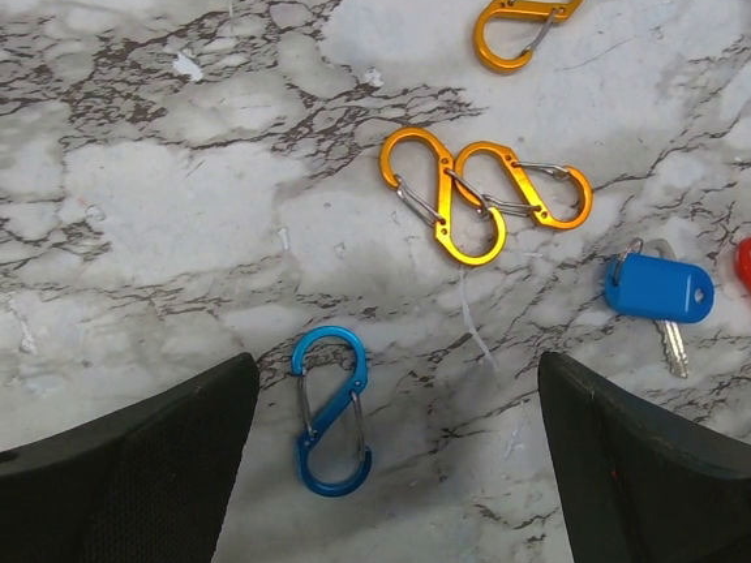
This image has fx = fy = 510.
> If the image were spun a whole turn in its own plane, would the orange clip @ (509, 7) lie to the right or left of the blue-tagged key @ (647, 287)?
left
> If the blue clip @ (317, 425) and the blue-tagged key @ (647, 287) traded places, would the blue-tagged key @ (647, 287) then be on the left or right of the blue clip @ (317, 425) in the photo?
left
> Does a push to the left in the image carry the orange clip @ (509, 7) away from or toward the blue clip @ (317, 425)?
toward
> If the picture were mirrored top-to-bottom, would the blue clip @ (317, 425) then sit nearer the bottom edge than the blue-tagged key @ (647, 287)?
no
